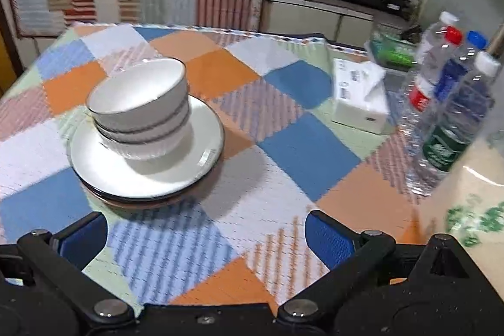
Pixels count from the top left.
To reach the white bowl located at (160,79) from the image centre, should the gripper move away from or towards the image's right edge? Away from.
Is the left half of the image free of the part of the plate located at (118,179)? No.
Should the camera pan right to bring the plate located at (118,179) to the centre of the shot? No.
